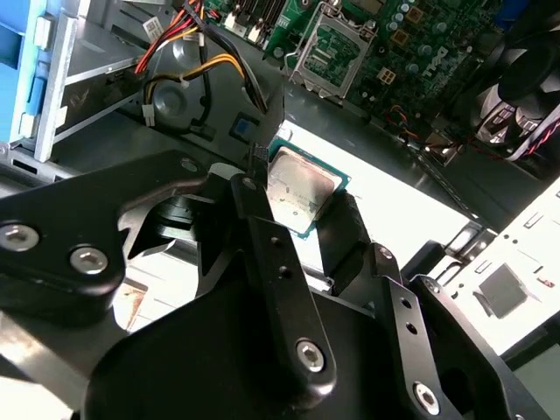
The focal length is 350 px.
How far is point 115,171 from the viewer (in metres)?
0.09

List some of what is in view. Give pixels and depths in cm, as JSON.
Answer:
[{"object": "socket", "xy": [337, 43], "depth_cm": 28.6}, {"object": "cpu", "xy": [300, 185], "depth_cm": 14.7}]

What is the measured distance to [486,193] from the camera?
23.3cm

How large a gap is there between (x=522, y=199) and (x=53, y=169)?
0.27m

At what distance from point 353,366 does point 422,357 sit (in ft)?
0.05

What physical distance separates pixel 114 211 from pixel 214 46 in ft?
0.86

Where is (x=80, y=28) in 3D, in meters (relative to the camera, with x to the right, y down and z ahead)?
(-0.148, -0.134, 0.255)

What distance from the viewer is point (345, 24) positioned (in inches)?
10.79

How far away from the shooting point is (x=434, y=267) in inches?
8.38

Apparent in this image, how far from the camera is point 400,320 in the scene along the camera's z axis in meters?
0.09

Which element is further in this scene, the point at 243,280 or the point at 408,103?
the point at 408,103

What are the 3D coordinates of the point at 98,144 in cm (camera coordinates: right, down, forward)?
(-13.9, -4.9, 26.4)

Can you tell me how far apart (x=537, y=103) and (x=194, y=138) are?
10.71 inches

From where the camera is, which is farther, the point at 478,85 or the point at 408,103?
the point at 408,103

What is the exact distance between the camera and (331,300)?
0.294 feet

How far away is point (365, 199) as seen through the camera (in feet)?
0.66

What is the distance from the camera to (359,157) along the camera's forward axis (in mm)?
195

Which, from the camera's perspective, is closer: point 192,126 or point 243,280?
point 243,280
